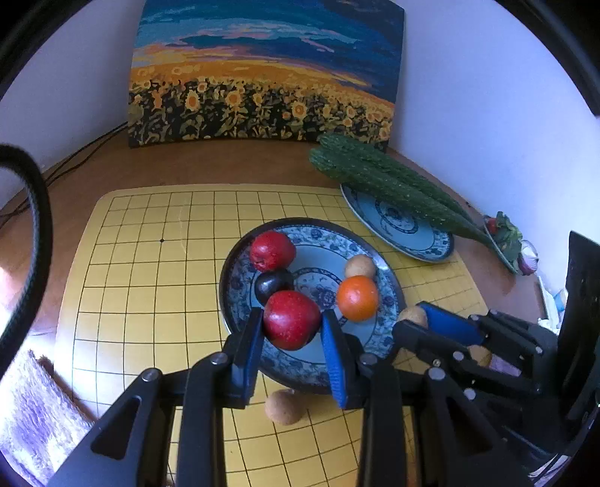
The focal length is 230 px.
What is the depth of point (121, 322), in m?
0.126
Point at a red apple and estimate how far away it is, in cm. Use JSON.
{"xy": [292, 317], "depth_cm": 10.6}
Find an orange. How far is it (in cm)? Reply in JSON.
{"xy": [357, 298], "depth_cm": 14.9}
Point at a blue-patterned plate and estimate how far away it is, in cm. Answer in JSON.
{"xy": [411, 235], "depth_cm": 25.6}
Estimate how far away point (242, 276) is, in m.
0.166
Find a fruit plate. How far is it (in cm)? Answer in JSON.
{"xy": [323, 245], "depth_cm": 20.8}
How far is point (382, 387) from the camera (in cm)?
6.3
